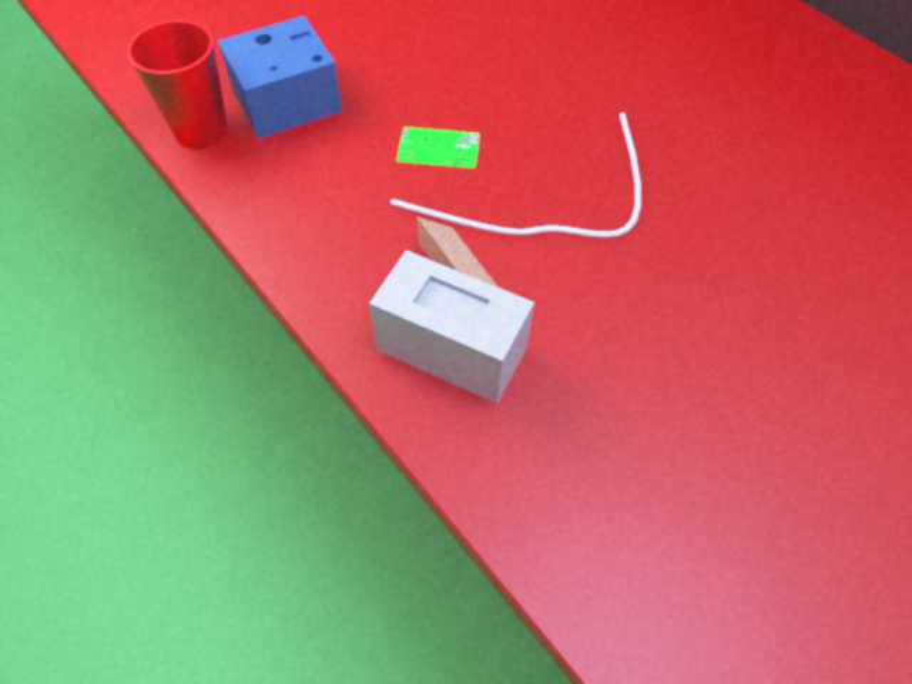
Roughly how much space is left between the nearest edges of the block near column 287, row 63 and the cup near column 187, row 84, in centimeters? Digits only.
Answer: 1.5
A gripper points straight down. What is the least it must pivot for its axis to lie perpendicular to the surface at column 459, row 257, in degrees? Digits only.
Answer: 44
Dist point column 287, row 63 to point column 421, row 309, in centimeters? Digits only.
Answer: 35.4
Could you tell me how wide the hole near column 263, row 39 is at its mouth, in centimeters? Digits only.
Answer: 1.9
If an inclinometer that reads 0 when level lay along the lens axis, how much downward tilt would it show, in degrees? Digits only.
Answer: 58
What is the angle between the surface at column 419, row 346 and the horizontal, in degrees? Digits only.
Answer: 90
